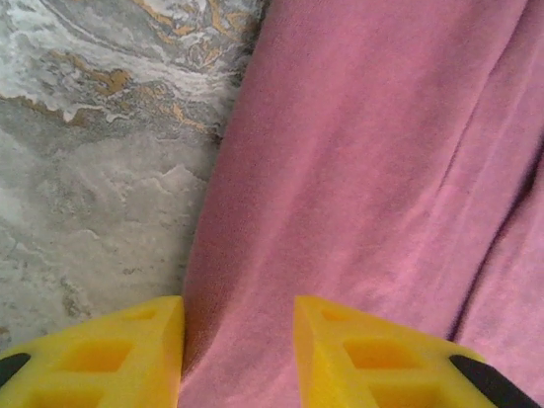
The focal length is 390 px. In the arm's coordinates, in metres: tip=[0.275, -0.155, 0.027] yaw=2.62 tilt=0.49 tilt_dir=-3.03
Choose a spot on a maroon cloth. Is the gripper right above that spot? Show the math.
Maroon cloth: at (376, 186)
Going straight down, the gripper lands at: (224, 300)
Gap right in the picture ≈ 0.053 m
Gap up in the picture ≈ 0.025 m
Picture right, in the arm's axes = (cos(yaw), sin(yaw)) = (cos(2.62), sin(2.62)) = (-0.867, 0.498)
Picture up, in the arm's axes = (-sin(yaw), cos(yaw)) = (-0.498, -0.867)
Move = gap right × picture right + gap up × picture up = 0.053 × (-0.867, 0.498) + 0.025 × (-0.498, -0.867) = (-0.058, 0.005) m
Target = tip + move = (0.275, -0.155) + (-0.058, 0.005) = (0.217, -0.150) m
Distance to move = √((-0.058)² + 0.005²) = 0.058 m
Lined up (within 0.02 m)? 0.058 ≥ 0.02, so no
